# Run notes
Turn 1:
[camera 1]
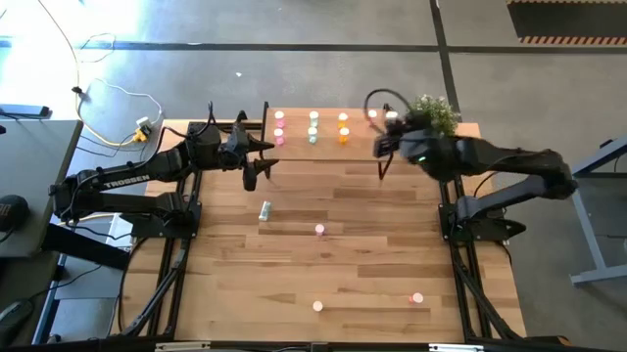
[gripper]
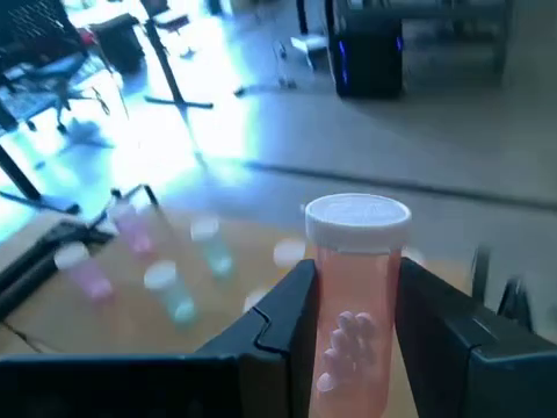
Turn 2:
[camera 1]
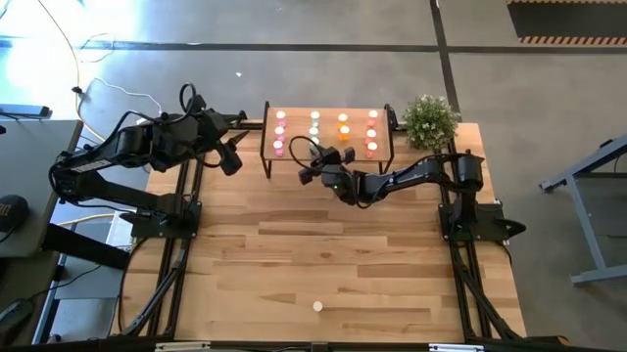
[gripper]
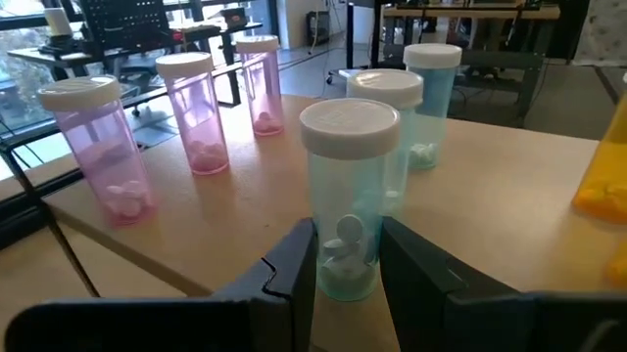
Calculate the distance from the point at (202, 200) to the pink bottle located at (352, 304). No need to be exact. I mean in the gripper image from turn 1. around 2.1 m
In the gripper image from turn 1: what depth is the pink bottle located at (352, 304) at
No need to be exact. around 0.1 m
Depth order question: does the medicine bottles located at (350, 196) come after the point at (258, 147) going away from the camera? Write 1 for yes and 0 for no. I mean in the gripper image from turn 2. 0
